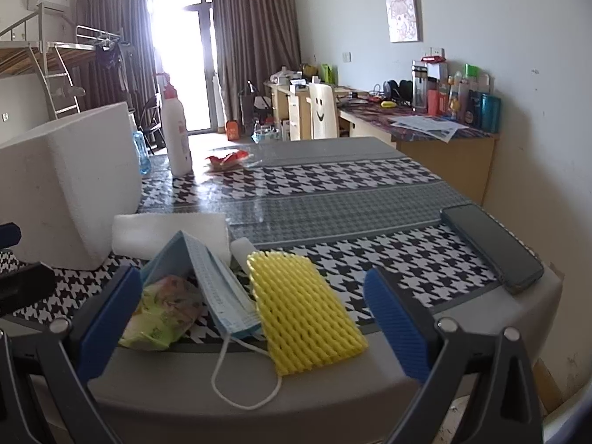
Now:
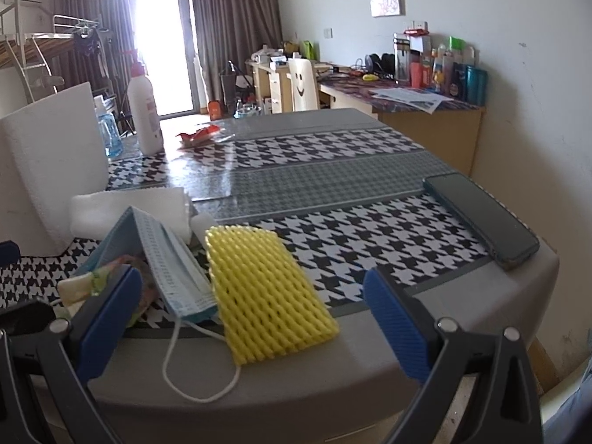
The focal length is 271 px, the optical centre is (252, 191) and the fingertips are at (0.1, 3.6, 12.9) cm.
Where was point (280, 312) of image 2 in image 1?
[318, 329]
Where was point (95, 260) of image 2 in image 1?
[143, 278]
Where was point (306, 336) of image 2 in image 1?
[341, 350]
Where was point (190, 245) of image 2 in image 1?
[231, 267]
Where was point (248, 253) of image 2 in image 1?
[288, 277]
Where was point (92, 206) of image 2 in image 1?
[135, 226]
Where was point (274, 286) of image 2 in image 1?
[312, 307]
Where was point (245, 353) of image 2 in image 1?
[288, 365]
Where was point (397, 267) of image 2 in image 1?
[416, 291]
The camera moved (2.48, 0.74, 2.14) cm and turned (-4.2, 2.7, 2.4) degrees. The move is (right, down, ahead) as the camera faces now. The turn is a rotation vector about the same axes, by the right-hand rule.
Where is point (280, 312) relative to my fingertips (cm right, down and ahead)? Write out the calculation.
Same point in image 1: (318, 329)
Lens distortion: too large to triangulate
Depth ~ 15.6 cm
Right of the camera ~ 1.8 cm
Down from the camera ~ 7.6 cm
Offset = (right, down, depth) - fingertips = (1.8, 7.6, 15.6) - (0.1, 3.6, 12.9) = (1.7, 4.0, 2.7) cm
Between the fingers? no
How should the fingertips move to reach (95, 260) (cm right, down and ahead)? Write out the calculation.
Same point in image 1: (143, 278)
Lens distortion: too large to triangulate
Depth ~ 17.7 cm
Right of the camera ~ -12.1 cm
Down from the camera ~ 5.3 cm
Offset = (right, down, depth) - fingertips = (-12.1, 5.3, 17.7) - (0.1, 3.6, 12.9) = (-12.2, 1.7, 4.8) cm
Between the fingers? no
